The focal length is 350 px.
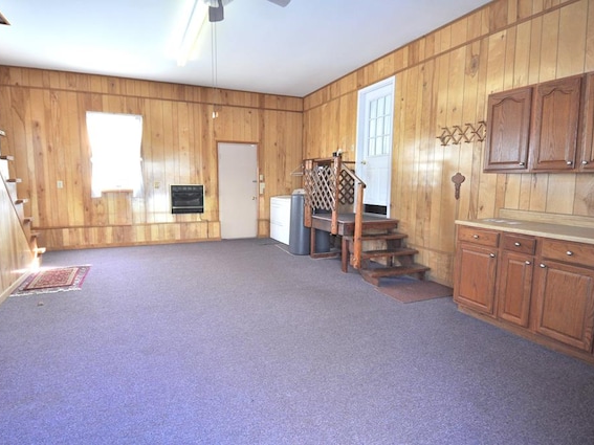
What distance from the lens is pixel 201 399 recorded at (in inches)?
77.3

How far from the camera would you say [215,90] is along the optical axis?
6725 millimetres

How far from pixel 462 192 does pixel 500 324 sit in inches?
59.5

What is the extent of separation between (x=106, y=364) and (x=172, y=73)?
5019 millimetres

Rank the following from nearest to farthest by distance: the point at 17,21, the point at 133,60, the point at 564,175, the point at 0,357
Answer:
the point at 0,357 → the point at 564,175 → the point at 17,21 → the point at 133,60

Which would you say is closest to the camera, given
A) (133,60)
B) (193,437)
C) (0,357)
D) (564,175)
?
(193,437)

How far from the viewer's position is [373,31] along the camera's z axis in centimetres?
423

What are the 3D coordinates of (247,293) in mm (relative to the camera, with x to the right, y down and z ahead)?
(-545, 783, 3799)

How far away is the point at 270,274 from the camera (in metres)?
4.57

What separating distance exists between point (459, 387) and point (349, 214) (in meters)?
3.66

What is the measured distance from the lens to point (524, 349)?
2.65 meters

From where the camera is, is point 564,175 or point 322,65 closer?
point 564,175

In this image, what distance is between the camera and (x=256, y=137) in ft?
23.5

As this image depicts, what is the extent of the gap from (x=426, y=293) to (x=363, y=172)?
243cm

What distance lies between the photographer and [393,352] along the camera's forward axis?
8.40 ft

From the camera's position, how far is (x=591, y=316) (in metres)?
2.38

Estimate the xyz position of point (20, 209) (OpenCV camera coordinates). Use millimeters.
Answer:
(-3380, -154, 4130)

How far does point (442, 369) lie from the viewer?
2.34 metres

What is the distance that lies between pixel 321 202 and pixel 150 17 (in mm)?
3214

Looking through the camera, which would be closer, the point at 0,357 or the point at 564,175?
the point at 0,357

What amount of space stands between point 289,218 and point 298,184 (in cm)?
170

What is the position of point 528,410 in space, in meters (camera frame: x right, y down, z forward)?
(1.26, 1.03, 1.94)

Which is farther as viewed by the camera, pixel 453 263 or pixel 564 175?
pixel 453 263
